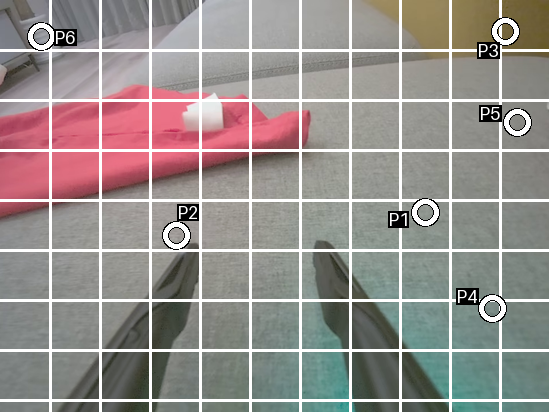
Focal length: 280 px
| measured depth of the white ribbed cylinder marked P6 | 242.5 cm |
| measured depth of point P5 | 19.0 cm |
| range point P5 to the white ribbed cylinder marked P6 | 350.3 cm |
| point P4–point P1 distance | 4.8 cm |
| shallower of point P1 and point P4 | Point P4 |
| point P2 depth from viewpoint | 13.4 cm |
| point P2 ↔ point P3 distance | 52.9 cm |
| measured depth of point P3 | 41.5 cm |
